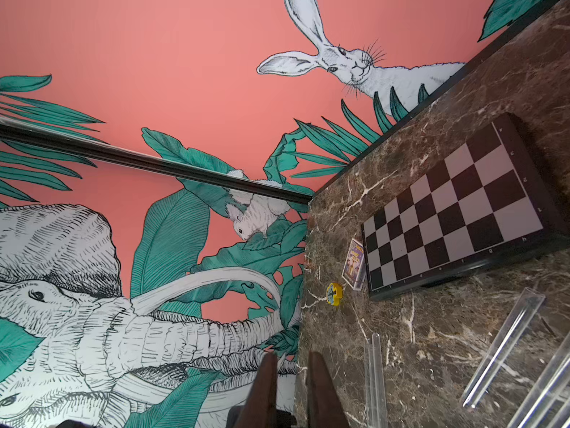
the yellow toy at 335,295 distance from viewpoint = 577 mm
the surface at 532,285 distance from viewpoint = 237 mm
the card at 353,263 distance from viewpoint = 519 mm
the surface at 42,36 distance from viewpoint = 459 mm
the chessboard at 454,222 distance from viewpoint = 300 mm
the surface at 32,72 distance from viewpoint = 542 mm
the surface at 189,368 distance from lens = 705 mm
